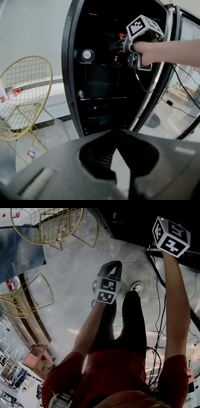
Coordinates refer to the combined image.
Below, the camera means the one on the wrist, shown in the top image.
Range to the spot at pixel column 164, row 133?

The depth is 61.9 centimeters.

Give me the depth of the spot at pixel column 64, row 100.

Roughly 64.1 centimeters from the viewpoint.

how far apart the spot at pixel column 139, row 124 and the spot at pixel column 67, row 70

Around 44.5 centimeters, point to point.

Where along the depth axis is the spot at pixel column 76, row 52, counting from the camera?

Its depth is about 17.6 centimeters.

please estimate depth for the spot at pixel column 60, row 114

The depth is 71.4 centimeters.

